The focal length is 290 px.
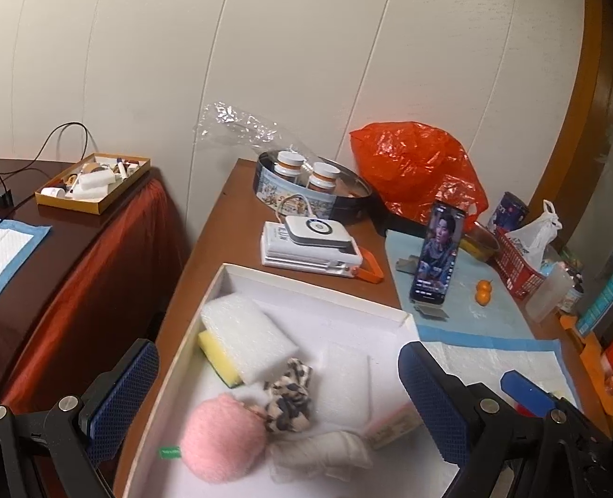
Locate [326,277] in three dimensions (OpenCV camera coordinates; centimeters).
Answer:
(3.1, 4.3, 43.6)

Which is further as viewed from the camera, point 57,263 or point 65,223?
point 65,223

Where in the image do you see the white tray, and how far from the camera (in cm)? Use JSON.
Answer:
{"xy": [188, 348], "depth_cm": 23.9}

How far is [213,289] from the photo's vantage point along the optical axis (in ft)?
1.003

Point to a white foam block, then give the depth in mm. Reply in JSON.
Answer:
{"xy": [249, 334], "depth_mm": 248}

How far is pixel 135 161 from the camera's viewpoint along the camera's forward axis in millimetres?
684

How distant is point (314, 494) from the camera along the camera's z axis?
180mm

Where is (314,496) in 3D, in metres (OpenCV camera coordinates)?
(0.013, 0.208, 0.178)

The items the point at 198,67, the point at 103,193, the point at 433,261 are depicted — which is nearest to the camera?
the point at 433,261

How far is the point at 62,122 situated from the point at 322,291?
94.2 centimetres

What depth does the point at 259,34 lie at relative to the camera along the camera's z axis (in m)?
0.572

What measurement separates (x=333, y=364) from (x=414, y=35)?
79.8 centimetres

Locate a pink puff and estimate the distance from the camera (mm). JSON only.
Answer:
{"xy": [223, 435], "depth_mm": 169}

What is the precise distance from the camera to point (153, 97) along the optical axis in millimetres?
631

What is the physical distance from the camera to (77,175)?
0.566 meters

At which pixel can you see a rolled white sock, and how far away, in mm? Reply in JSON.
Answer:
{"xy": [322, 452], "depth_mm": 188}

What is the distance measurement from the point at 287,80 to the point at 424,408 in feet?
2.464

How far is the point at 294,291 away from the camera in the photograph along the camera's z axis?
13.75 inches

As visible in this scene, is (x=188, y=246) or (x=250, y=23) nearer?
(x=250, y=23)

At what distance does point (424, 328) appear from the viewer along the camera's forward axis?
1.338 ft

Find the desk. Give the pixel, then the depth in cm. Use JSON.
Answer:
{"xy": [230, 221], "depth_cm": 48.0}

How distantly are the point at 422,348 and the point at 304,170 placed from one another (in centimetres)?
52.4

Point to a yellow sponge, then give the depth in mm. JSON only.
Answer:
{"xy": [219, 358], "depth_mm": 240}
